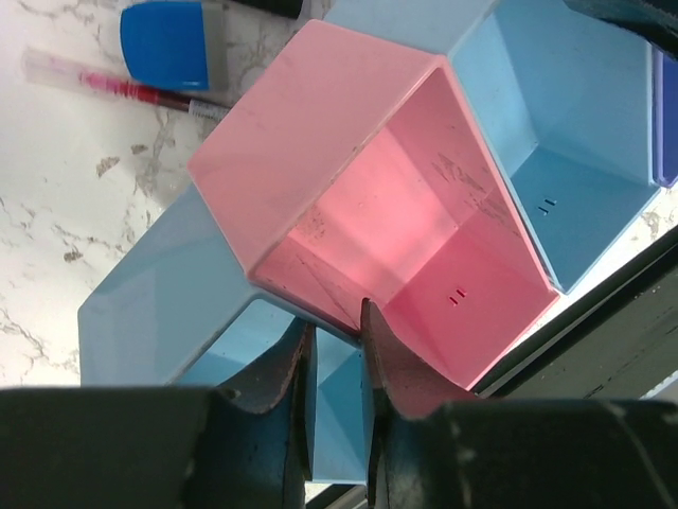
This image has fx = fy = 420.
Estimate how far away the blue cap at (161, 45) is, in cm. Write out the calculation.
Real size ~ 5.3 cm
Endpoints: (122, 45), (225, 45)
Size in pixels = 225 - 122 = 103 px
Depth = focal length * real size / size in pixels = 420 * 5.3 / 103 = 21.6 cm
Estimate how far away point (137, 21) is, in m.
0.21
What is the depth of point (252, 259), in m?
0.11
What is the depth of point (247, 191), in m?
0.12
